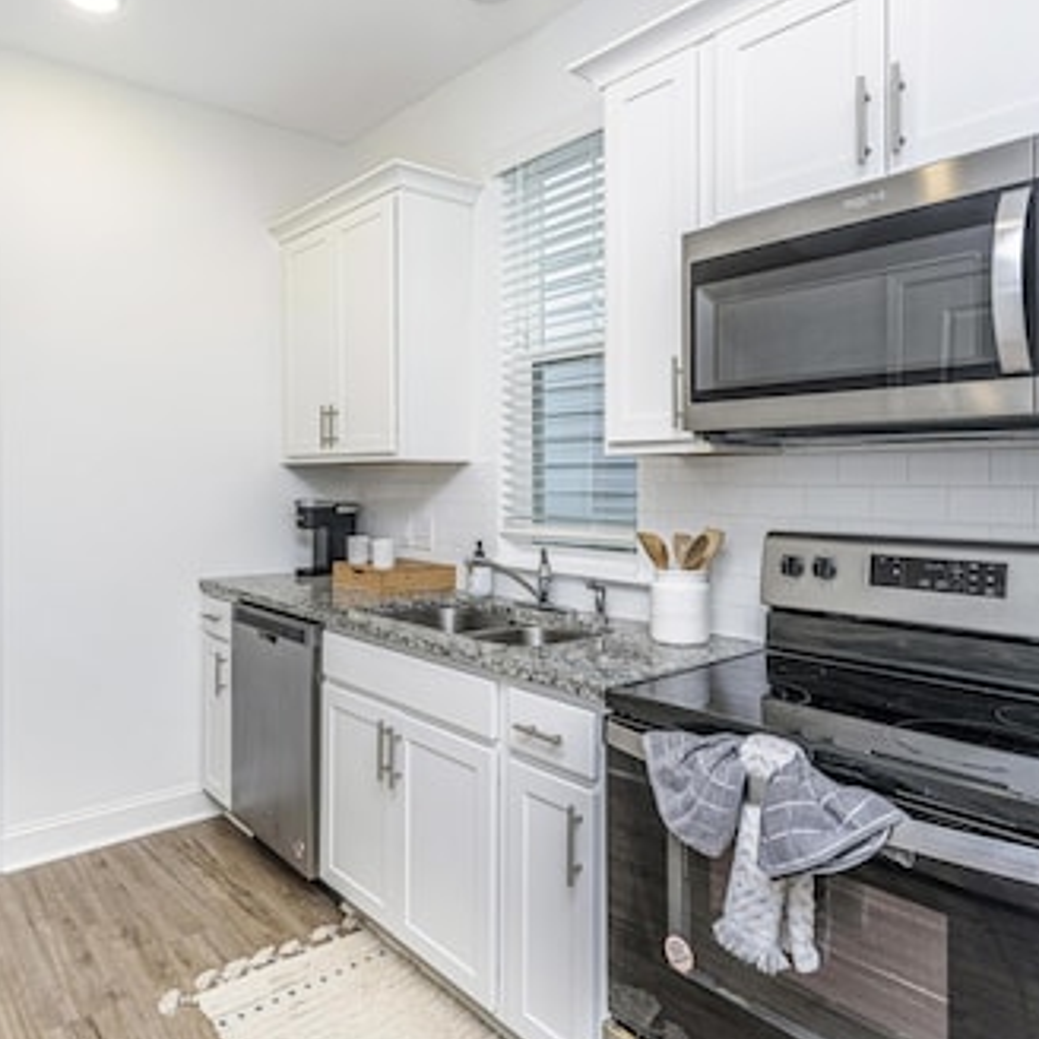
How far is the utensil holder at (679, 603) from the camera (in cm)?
218.0
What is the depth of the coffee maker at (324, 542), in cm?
360.9
